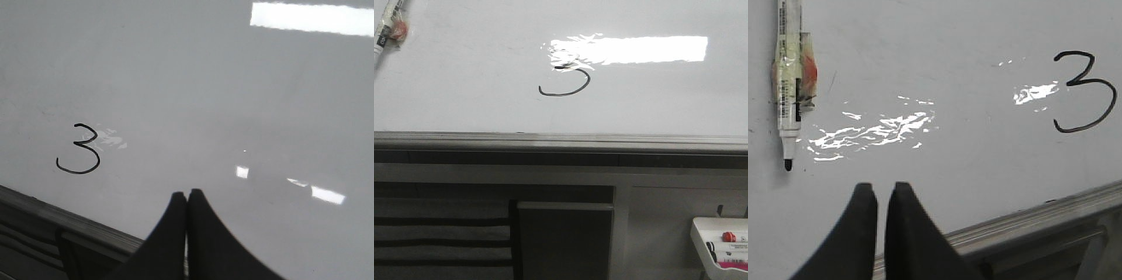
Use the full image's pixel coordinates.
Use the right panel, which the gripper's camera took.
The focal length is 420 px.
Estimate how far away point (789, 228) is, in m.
0.28
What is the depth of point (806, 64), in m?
0.27
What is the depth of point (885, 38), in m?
0.30
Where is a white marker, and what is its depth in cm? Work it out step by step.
Pixel: (789, 59)
Endpoints: (772, 63), (814, 62)
Apparent size = √((814 - 772)² + (63 - 62)²) = 42 px
Real size ≈ 2.7 cm
Distance from the camera = focal length × real size / apparent size = 420 × 2.7 / 42 = 27.0 cm
